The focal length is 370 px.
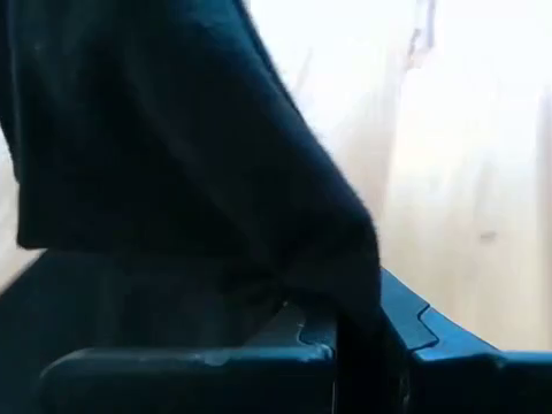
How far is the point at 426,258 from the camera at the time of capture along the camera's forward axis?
0.212m

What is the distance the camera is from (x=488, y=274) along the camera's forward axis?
0.197 meters

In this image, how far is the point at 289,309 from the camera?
72 mm

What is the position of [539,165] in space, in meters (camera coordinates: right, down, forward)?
(0.160, -0.026, 0.214)

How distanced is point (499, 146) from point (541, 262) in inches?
3.09

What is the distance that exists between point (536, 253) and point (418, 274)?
0.210ft

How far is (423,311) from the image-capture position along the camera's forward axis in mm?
69

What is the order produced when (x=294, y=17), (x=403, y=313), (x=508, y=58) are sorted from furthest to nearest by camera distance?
(x=294, y=17), (x=508, y=58), (x=403, y=313)

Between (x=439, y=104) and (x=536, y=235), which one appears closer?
(x=536, y=235)

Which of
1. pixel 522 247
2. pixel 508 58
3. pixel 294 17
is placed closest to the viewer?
pixel 522 247

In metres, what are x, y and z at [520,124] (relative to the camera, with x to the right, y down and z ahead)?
(0.158, -0.053, 0.230)

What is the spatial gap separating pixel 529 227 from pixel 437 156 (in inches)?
2.74

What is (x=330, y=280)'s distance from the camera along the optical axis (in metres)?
0.084

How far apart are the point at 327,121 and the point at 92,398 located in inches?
10.43

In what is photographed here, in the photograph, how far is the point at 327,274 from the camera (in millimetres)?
88

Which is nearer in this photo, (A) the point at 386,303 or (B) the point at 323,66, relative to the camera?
(A) the point at 386,303

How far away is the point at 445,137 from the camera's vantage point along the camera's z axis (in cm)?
24.4

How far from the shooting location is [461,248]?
20.8cm

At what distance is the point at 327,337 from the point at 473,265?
174mm

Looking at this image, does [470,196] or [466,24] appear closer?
[470,196]

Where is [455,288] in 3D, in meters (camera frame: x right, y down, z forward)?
(0.100, 0.045, 0.199)

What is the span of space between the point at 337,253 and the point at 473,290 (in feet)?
0.468

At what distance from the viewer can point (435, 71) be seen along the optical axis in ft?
0.892
